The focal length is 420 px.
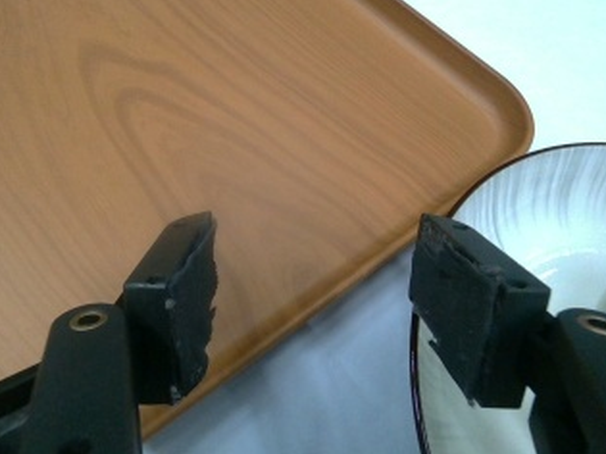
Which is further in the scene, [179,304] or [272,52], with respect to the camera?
[272,52]

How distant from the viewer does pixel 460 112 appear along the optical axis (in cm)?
19.7

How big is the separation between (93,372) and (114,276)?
0.083m

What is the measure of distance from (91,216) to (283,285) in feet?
0.233

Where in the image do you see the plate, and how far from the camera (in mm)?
(558, 202), 158 mm

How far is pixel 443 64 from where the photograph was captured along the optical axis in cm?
20.8

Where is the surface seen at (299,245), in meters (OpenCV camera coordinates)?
(-0.002, 0.006, 0.148)

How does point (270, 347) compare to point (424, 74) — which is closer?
point (270, 347)

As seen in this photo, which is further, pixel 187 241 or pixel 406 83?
pixel 406 83

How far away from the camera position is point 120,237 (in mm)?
138

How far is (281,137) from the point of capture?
17.2cm

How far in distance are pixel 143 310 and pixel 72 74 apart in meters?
0.148

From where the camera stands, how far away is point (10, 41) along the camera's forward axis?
6.87 inches

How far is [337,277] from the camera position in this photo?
0.145 meters

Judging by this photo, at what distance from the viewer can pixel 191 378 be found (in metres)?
0.077

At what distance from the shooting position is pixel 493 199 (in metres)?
0.143

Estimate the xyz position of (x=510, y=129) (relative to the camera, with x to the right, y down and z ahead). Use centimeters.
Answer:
(9.2, -4.3, 19.2)

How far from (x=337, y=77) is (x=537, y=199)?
0.323 ft
